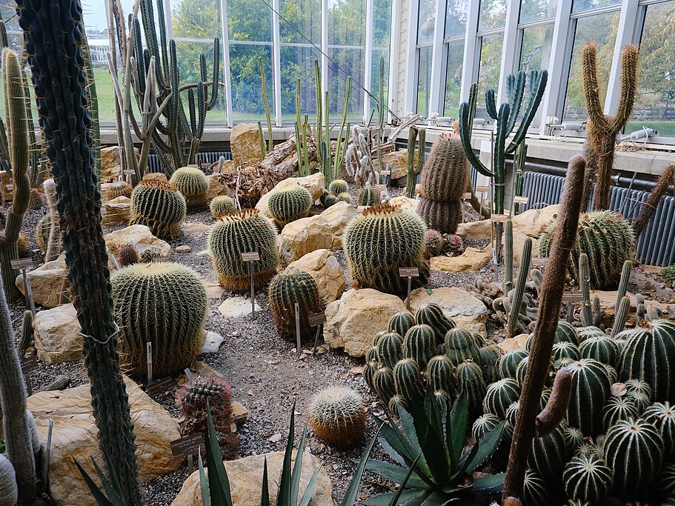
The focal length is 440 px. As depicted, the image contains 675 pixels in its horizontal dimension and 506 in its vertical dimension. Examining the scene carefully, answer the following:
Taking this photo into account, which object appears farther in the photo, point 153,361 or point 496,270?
point 496,270

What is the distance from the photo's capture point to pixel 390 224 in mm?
3563

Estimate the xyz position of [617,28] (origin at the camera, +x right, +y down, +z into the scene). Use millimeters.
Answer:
(4557, -3657, 7335)

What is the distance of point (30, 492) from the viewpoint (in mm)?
1691

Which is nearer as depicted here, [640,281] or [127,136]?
[640,281]

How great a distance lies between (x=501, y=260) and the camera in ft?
15.2

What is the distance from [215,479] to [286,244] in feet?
11.8

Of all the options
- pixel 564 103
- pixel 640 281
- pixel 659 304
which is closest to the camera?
pixel 659 304

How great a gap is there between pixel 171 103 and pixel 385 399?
286 inches

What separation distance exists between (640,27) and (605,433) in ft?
25.4

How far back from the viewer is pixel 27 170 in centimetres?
239

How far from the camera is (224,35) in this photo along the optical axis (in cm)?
1144

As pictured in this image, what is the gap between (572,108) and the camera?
8.58m

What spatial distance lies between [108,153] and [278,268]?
19.2ft

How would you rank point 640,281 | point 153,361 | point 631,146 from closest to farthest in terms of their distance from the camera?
point 153,361
point 640,281
point 631,146

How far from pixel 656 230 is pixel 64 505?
588 centimetres

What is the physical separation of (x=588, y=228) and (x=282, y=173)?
4794 millimetres

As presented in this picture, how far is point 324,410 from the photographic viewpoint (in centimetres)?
225

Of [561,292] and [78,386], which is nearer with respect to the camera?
[561,292]

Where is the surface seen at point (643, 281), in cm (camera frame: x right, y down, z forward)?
(282, 27, 416)

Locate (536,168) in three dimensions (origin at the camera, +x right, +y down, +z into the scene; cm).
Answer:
(320, -136, 722)

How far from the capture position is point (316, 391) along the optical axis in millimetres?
2804

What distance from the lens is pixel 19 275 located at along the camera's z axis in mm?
3415
